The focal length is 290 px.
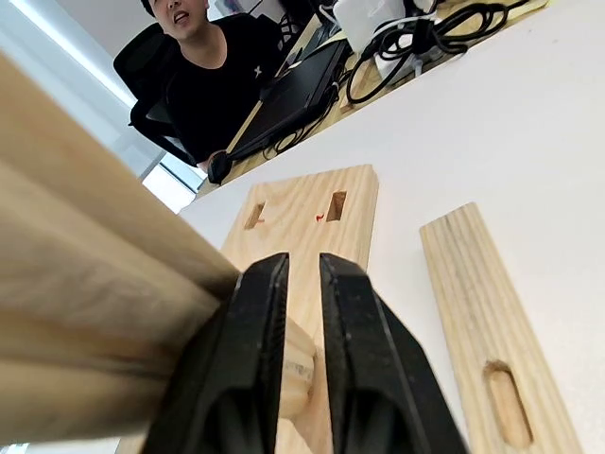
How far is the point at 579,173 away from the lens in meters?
0.164

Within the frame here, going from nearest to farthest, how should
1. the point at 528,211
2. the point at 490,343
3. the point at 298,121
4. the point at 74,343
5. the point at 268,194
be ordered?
the point at 74,343
the point at 490,343
the point at 528,211
the point at 268,194
the point at 298,121

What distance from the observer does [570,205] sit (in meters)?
0.158

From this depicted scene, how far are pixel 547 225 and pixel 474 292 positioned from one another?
0.210 feet

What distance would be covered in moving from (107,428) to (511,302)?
6.06 inches

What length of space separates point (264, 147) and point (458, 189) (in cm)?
45.6

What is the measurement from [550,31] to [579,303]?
10.41 inches

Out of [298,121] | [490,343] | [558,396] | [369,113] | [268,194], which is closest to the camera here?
[558,396]

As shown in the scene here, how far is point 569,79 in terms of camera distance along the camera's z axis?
207 millimetres

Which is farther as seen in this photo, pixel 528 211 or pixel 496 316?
pixel 528 211

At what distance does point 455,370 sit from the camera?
5.07 inches

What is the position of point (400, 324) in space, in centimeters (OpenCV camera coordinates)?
(2.3, 1.9, 6.7)

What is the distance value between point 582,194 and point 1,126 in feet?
0.759

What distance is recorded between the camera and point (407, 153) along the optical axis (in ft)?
0.897

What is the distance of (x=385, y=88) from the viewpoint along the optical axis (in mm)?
409

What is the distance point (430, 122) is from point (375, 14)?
0.849 ft

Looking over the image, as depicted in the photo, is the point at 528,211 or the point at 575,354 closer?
the point at 575,354

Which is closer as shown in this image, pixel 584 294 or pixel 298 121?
pixel 584 294

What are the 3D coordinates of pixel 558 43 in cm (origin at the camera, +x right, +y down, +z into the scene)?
(21.5, -16.8, 23.6)

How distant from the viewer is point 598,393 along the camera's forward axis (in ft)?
0.359

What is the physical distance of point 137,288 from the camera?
62mm

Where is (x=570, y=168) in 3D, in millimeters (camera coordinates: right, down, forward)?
(159, -44, 169)

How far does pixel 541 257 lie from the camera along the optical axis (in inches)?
5.98
